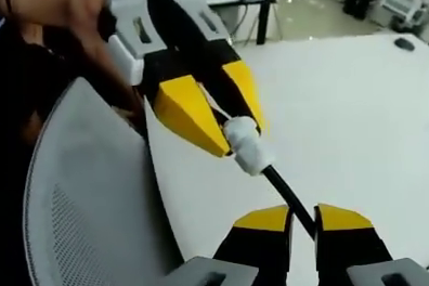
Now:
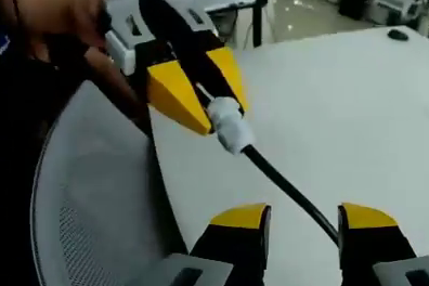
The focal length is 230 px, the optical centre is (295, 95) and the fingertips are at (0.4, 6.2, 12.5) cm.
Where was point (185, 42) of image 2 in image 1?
[199, 53]
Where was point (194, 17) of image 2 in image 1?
[207, 23]
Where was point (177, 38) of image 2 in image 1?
[189, 47]
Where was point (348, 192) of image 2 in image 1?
[337, 196]
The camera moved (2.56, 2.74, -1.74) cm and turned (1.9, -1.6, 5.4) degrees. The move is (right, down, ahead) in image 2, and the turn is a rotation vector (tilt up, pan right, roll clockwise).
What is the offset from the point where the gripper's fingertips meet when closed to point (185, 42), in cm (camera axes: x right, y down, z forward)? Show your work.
Same point in image 1: (199, 53)
Lens distortion: too large to triangulate
Estimated depth ≈ 14.9 cm
Right of the camera ≈ -7.9 cm
Down from the camera ≈ -3.8 cm
From the fingertips = (right, down, depth) - fingertips = (-7.9, -3.8, 14.9) - (0.4, 6.2, 12.5) = (-8.3, -10.0, 2.4) cm
Would closing now pinch that exact spot? no
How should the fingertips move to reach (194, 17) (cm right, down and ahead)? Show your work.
Same point in image 1: (207, 23)
Lens distortion: too large to triangulate
Estimated depth ≈ 15.6 cm
Right of the camera ≈ -7.7 cm
Down from the camera ≈ -5.9 cm
From the fingertips = (right, down, depth) - fingertips = (-7.7, -5.9, 15.6) - (0.4, 6.2, 12.5) = (-8.1, -12.1, 3.1) cm
Would closing now pinch that exact spot? no
